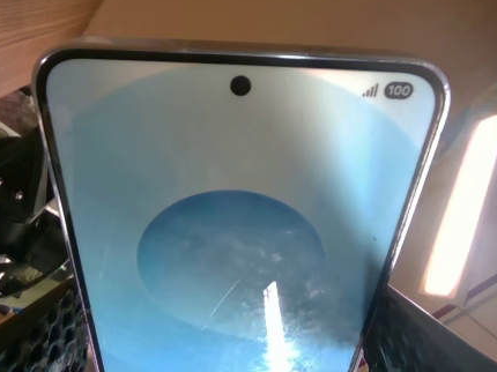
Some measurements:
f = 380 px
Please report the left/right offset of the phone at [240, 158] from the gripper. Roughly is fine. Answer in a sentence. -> Taken left-right from the claw, the phone is located 3 mm to the right.
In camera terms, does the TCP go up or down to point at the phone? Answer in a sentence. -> In my own camera frame, to point at the phone I have to go up.
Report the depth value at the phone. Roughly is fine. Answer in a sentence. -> The phone appears at a camera distance of 72 mm.
